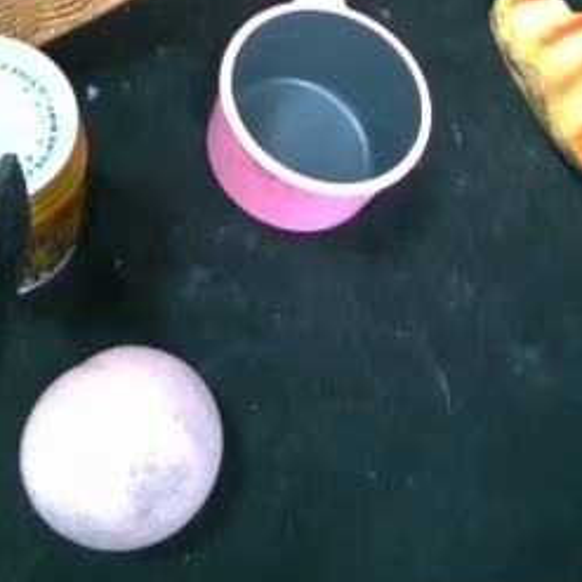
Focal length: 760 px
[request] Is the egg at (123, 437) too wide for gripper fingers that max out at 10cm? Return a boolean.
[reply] False
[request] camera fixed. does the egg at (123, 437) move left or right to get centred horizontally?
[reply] right
